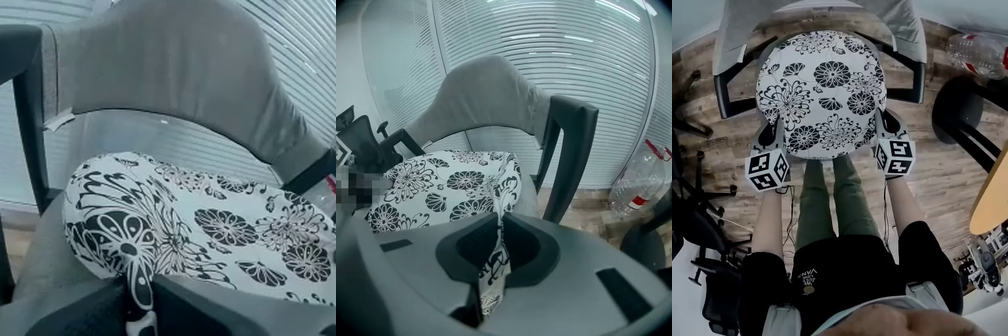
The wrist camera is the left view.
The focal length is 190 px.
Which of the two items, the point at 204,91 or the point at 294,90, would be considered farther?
the point at 294,90

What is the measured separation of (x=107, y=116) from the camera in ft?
1.605

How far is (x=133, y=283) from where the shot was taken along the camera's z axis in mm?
86

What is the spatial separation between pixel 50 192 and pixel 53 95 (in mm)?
153

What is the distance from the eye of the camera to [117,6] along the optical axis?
0.221m

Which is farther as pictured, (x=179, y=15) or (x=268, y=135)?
(x=268, y=135)

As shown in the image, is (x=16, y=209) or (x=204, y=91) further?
(x=16, y=209)

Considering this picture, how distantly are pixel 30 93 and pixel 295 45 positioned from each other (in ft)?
2.250

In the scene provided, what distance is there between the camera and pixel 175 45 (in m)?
0.310

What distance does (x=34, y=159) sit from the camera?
19.0 cm

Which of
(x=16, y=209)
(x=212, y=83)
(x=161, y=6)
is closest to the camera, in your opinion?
(x=161, y=6)

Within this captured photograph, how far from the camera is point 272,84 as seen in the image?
36.8 centimetres

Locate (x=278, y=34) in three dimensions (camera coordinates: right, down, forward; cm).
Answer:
(31.8, -37.2, 46.5)

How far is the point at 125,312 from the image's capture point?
0.270ft

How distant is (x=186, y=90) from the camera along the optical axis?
0.366 m

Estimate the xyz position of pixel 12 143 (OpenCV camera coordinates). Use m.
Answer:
(-0.421, -0.075, 0.429)

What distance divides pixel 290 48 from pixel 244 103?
1.069ft

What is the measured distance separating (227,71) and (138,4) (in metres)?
0.204

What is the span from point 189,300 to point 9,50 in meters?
0.164

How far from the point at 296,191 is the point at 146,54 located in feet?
1.234

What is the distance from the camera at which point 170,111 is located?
378 millimetres

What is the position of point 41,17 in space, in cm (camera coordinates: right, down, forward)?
(-25.2, -33.0, 30.4)

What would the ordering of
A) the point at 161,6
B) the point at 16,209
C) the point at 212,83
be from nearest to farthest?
1. the point at 161,6
2. the point at 212,83
3. the point at 16,209
